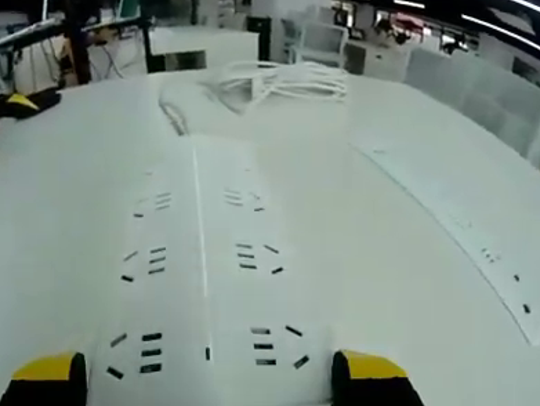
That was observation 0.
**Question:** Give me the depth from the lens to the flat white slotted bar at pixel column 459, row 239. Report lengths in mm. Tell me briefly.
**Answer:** 214mm, roughly.

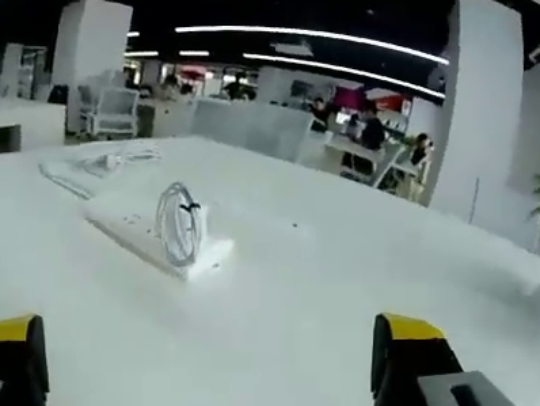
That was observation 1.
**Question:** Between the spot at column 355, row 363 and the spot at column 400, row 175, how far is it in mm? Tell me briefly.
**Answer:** Around 2582mm, point to point.

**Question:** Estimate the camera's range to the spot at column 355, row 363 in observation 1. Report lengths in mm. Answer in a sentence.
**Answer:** The camera is 227mm from the spot at column 355, row 363 in observation 1.

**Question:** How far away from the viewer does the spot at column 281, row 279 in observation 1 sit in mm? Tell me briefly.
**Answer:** 336mm or so.

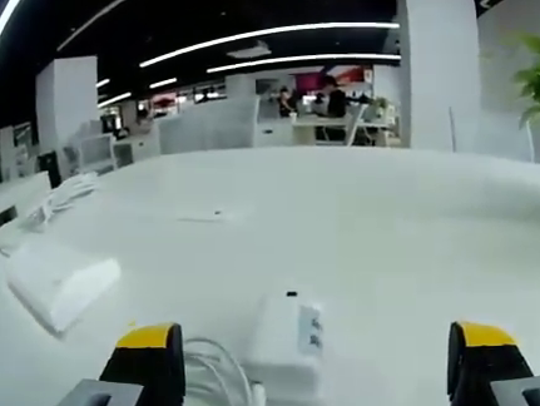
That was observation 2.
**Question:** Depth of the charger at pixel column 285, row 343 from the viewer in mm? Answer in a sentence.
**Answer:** The camera is 105mm from the charger at pixel column 285, row 343.

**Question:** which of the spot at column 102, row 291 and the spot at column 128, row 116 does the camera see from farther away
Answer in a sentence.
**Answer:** It's the spot at column 128, row 116.

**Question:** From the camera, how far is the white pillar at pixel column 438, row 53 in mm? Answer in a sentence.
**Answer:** It's 1865mm away.

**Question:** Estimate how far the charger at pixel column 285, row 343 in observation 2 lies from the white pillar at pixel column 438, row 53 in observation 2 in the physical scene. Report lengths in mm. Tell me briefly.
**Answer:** Best guess: 2806mm.

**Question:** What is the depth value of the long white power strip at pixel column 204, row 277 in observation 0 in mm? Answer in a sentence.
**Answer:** Its depth is about 123mm.

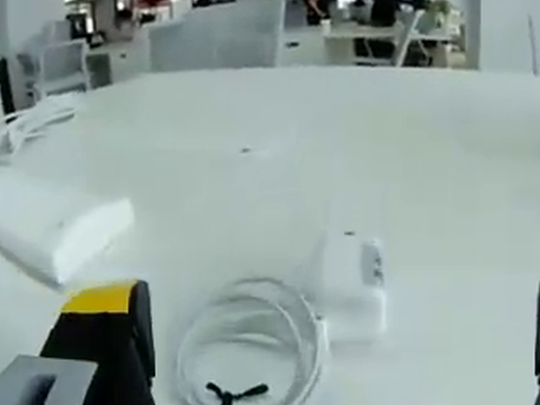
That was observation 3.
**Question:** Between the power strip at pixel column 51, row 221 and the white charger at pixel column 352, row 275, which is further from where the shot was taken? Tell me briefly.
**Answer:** Probably the power strip.

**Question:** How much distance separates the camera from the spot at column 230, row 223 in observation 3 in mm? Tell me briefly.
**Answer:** 275mm from the camera.

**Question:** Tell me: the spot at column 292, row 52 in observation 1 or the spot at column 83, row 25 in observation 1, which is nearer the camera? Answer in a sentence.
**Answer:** The spot at column 83, row 25 in observation 1 is nearer the lens.

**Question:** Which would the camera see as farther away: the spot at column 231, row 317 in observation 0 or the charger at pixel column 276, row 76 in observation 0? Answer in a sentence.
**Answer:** The charger at pixel column 276, row 76 in observation 0 is further.

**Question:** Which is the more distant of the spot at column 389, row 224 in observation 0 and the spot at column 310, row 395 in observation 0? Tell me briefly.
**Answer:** The spot at column 389, row 224 in observation 0.

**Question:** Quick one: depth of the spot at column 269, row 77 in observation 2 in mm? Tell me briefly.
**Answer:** About 4561mm.

